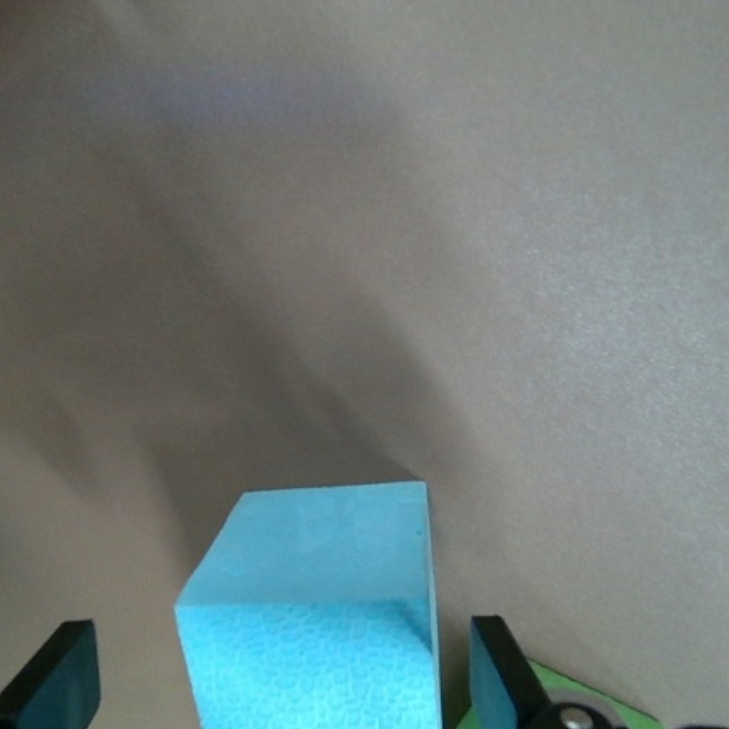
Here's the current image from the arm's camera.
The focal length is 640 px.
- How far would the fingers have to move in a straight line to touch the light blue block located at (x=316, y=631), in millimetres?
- About 27 mm
